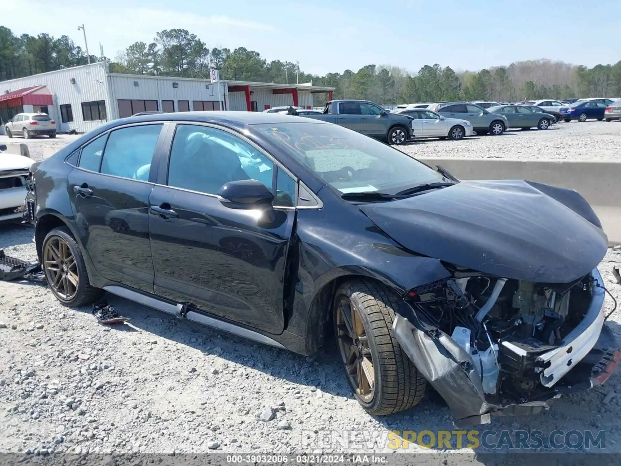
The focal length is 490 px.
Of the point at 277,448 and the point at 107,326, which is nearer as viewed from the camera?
the point at 277,448

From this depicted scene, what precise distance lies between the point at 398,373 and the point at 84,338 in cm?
266

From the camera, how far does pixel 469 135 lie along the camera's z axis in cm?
2188

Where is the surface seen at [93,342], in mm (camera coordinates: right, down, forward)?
(-1703, 861, 3887)

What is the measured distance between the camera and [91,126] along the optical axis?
3825 centimetres

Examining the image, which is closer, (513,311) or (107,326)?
(513,311)

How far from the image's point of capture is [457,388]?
7.49 ft

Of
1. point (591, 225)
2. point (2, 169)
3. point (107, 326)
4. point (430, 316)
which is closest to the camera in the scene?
point (430, 316)

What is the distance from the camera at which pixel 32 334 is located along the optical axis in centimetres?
405

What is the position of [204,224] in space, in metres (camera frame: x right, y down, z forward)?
(-0.71, -0.06, 3.28)

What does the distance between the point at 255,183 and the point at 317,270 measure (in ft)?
2.13

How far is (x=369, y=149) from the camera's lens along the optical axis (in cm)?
384

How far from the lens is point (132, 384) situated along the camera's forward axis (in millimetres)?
3289

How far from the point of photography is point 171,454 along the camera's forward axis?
261 cm

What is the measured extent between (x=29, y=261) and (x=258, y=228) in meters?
4.20

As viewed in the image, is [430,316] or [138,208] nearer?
[430,316]

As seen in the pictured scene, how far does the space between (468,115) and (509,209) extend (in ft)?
70.4

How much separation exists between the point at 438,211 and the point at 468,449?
128 centimetres

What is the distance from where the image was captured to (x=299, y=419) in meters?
2.86

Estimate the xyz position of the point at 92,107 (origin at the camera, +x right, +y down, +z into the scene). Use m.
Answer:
(-16.71, -9.65, 37.97)

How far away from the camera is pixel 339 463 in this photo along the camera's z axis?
2.50 meters

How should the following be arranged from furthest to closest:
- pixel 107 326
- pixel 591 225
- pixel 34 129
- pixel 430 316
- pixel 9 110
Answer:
pixel 9 110 > pixel 34 129 > pixel 107 326 > pixel 591 225 > pixel 430 316

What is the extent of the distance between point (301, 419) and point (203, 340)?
1299 mm
